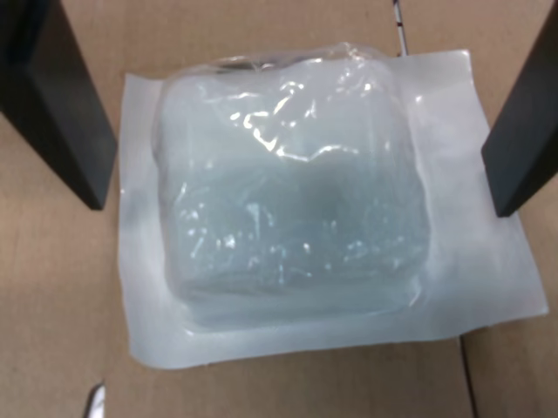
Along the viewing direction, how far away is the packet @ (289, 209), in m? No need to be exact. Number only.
0.10

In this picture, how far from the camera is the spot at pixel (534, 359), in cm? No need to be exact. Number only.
11

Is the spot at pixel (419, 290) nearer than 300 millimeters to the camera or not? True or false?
True

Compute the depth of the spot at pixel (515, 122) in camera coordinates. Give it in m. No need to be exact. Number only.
0.11

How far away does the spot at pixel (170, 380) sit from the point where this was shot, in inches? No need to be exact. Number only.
4

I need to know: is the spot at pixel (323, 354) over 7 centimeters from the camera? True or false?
True

